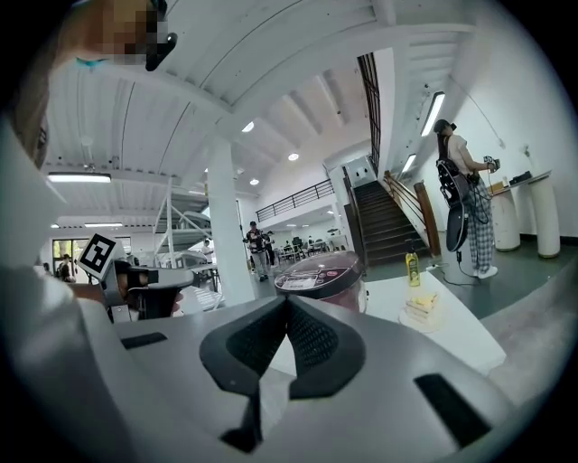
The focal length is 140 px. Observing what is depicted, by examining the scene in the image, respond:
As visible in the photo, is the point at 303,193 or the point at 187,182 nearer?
the point at 187,182

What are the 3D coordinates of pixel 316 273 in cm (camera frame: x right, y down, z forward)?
(7.3, 11.2, 34.0)

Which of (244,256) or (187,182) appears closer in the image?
(244,256)

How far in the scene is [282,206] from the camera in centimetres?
805.3

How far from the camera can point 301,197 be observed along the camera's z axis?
7.466 m

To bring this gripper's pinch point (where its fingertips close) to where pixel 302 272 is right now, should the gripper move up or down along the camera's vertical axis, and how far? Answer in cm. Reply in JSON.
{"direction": "down", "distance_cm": 6.5}

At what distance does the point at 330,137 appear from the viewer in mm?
6460

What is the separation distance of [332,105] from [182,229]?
7.131 m

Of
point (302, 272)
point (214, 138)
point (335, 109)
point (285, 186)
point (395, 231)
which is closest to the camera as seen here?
point (302, 272)

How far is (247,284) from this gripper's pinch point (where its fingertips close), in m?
1.480

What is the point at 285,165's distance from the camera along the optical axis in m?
7.890

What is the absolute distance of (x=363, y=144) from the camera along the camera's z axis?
570.7 cm

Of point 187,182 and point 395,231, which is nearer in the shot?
point 187,182

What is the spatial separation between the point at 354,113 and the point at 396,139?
4.849 m

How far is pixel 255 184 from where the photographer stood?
852.7cm

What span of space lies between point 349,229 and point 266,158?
691.9 centimetres

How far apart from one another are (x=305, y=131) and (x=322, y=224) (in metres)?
5.358

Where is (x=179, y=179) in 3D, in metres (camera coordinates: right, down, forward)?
(-2.318, -1.079, 2.359)

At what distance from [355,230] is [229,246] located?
2.192 m

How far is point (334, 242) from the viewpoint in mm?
2686

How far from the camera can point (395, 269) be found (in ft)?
6.085

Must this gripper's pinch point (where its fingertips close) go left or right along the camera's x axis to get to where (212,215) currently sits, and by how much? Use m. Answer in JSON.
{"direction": "left", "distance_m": 0.844}

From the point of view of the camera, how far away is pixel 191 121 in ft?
4.351

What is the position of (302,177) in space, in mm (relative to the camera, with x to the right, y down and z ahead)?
(788, -2991, 7477)

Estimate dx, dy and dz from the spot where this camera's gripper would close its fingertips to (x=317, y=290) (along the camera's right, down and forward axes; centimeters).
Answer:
(7.1, 8.0, 17.6)

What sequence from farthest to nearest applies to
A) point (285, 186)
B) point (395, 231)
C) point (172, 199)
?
point (285, 186) → point (395, 231) → point (172, 199)

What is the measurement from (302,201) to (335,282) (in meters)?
7.341
